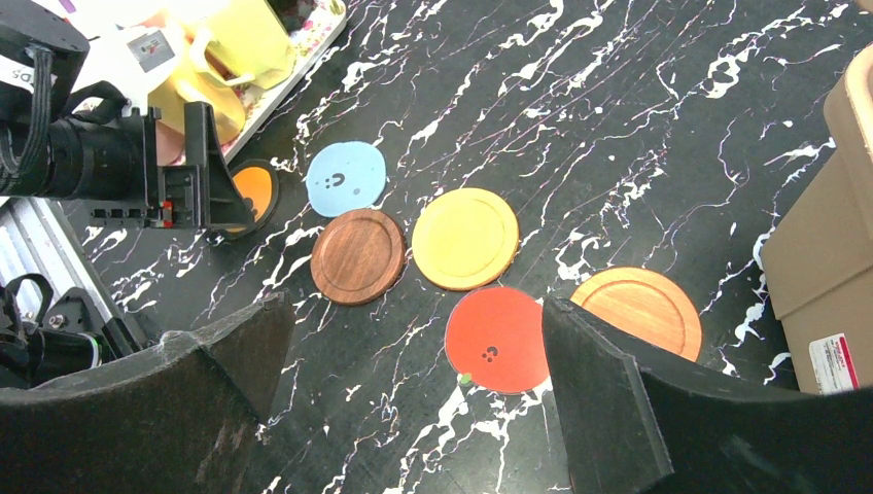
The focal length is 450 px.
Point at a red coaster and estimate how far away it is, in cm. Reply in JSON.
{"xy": [495, 349], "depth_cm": 33.4}
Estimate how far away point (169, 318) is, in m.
0.442
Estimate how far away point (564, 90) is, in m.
0.398
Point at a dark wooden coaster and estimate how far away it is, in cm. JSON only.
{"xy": [358, 252], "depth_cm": 39.5}
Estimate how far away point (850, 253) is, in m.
0.195
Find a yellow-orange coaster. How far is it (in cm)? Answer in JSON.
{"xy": [464, 236], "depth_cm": 36.9}
